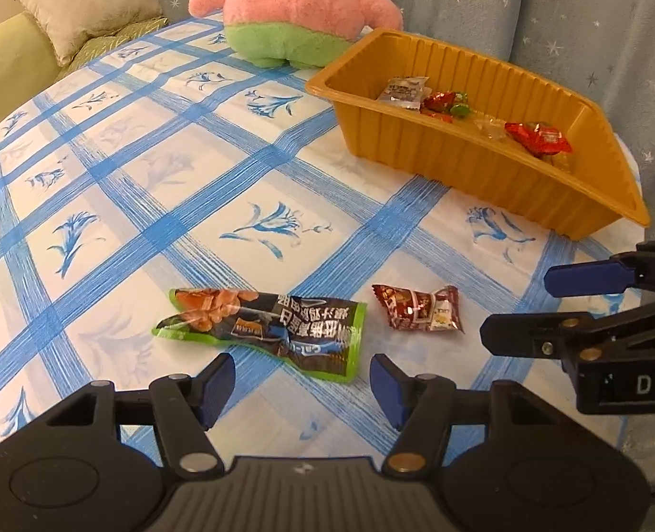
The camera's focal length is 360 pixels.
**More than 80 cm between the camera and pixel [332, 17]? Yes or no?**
no

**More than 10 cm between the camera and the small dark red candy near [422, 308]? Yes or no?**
yes

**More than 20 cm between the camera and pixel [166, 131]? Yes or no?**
yes

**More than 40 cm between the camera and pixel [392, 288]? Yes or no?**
no

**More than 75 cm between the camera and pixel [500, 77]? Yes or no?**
no

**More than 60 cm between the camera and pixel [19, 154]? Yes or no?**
no

